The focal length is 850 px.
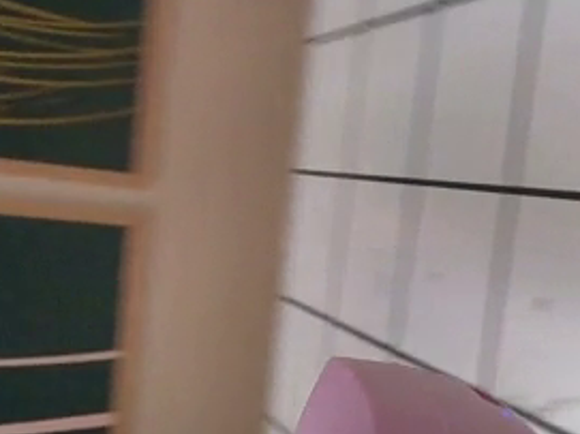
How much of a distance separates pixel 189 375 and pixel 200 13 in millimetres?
305

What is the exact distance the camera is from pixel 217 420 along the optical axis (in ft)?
2.460

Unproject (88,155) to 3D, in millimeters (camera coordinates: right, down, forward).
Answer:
(-158, -48, 713)

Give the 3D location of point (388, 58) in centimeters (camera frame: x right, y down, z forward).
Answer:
(6.3, -9.9, 53.7)

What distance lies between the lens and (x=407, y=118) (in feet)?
1.649

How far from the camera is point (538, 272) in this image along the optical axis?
0.367m

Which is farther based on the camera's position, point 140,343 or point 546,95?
point 140,343

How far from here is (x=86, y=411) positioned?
28.31 inches

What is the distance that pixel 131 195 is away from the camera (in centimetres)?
72.4

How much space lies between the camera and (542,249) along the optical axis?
0.366m

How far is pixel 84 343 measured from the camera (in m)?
0.717

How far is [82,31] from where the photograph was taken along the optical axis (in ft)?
2.322

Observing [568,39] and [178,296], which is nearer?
[568,39]

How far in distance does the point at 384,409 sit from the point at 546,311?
28.9 centimetres

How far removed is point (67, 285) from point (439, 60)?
15.03 inches

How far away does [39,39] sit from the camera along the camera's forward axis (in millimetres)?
699

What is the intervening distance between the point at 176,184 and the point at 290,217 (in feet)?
0.357

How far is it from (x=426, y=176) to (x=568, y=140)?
0.418 feet

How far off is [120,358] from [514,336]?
0.429m

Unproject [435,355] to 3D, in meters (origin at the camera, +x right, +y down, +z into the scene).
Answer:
(0.078, 0.075, 0.445)
